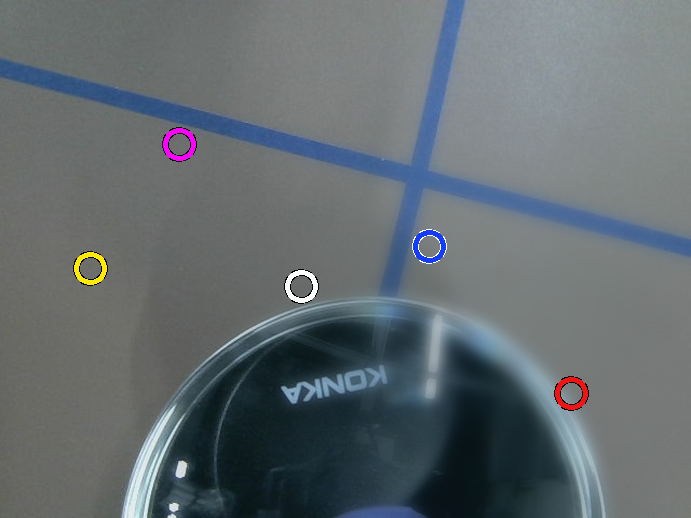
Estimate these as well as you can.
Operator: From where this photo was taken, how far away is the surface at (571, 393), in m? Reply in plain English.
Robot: The depth is 0.277 m.
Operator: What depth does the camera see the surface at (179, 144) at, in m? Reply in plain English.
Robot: Close to 0.273 m.
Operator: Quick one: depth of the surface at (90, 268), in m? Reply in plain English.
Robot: Somewhere near 0.267 m.
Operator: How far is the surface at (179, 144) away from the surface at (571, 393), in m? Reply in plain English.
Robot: They're about 0.255 m apart.
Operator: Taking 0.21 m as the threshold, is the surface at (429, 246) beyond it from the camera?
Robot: yes
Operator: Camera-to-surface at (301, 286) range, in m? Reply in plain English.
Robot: Estimated at 0.272 m.
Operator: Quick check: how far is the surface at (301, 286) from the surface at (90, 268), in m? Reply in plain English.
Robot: Best guess: 0.113 m.
